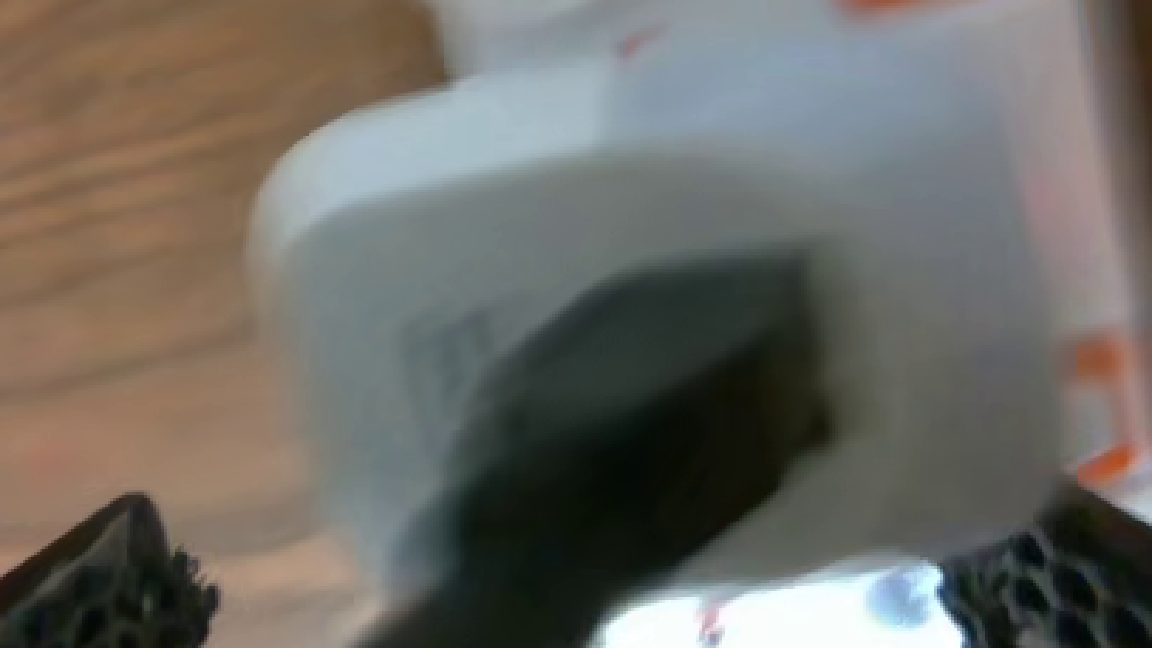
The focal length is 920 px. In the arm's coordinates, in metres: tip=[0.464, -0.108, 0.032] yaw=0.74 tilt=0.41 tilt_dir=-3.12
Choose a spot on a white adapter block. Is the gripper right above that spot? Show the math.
White adapter block: at (519, 185)
Where the gripper would land: (620, 398)
Offset right in the image ≈ 0.005 m (measured in the arm's xy plane; from this camera angle, the point appears left of the landing spot)
Offset up in the image ≈ 0.040 m
Image right, in the arm's axes = (cos(yaw), sin(yaw)) = (cos(0.74), sin(0.74)) = (0.738, 0.674)
Image up, in the arm's axes = (-sin(yaw), cos(yaw)) = (-0.674, 0.738)
Move = offset right * image right + offset up * image up = 0.005 * (0.738, 0.674) + 0.040 * (-0.674, 0.738) = (-0.023, 0.033) m
New position = tip + move = (0.464, -0.108) + (-0.023, 0.033) = (0.441, -0.075) m
Distance to move = sqrt((-0.023)^2 + 0.033^2) = 0.040 m
Lined up (within 0.02 m)? 0.040 >= 0.02, so no
